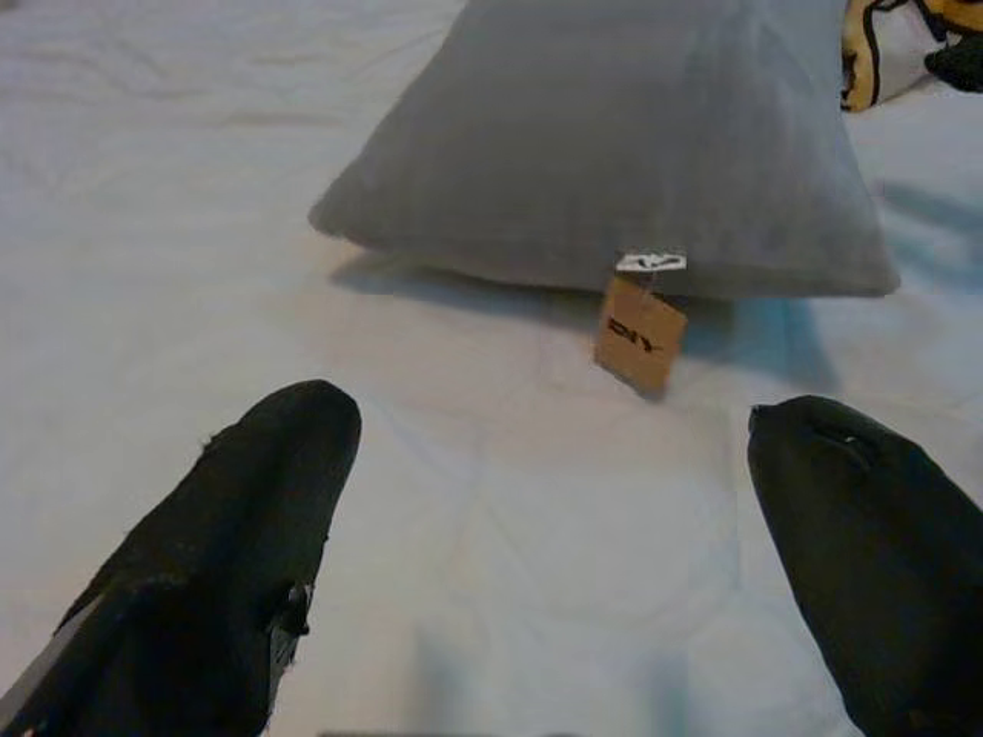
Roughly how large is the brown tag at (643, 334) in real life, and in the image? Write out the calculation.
True size ≈ 3.8 cm
Edges: (600, 322), (679, 344)
Size in pixels = √((679 − 600)² + (344 − 322)²) = 82 px
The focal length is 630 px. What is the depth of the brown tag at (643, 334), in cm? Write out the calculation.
Depth = focal length × true size ÷ size in pixels = 630 × 3.8 ÷ 82 = 29.2 cm
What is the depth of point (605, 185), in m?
0.264
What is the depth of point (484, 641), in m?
0.231
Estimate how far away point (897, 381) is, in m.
0.300
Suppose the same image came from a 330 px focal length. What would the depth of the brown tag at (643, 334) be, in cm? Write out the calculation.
Depth = focal length × true size ÷ size in pixels = 330 × 3.8 ÷ 82 = 15.3 cm
